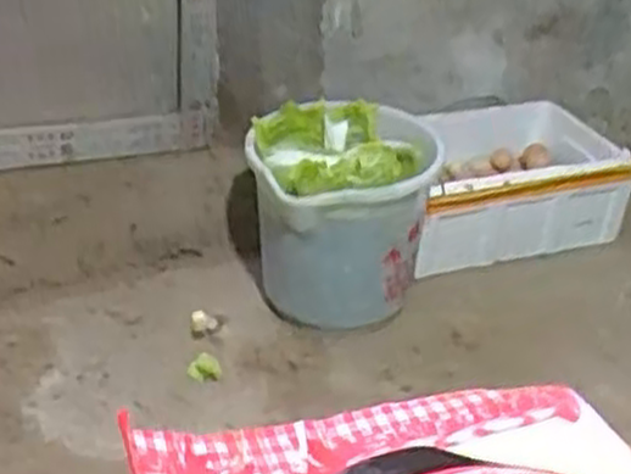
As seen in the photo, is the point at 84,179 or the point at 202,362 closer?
the point at 202,362

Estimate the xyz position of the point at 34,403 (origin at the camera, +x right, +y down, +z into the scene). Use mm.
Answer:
(-352, 209, 1208)

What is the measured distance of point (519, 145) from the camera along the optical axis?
1692 millimetres

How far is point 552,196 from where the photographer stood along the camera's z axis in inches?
61.00

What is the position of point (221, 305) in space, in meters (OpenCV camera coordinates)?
(-0.143, 0.103, 1.465)

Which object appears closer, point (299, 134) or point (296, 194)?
point (296, 194)

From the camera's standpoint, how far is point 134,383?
1250mm

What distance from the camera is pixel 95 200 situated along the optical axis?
4.849 ft

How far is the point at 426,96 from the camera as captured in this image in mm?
1692

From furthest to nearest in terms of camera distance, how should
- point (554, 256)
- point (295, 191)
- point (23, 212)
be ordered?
1. point (554, 256)
2. point (23, 212)
3. point (295, 191)

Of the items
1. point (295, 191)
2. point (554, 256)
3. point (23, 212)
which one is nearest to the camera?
point (295, 191)

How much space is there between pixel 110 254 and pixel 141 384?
0.909 ft

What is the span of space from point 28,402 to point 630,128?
134.3cm

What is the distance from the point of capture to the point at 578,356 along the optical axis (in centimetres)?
138.0

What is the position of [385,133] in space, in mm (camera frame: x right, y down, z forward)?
(106, -157, 1484)

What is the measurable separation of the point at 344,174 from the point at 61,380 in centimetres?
44.7

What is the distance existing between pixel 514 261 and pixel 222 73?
57.0 cm

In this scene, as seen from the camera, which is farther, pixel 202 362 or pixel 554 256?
pixel 554 256

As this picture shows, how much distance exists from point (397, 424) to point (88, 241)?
2.673 ft

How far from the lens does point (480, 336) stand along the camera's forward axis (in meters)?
1.382

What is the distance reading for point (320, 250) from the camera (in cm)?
128.6

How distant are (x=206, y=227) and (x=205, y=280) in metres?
0.086

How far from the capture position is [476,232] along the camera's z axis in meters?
1.524
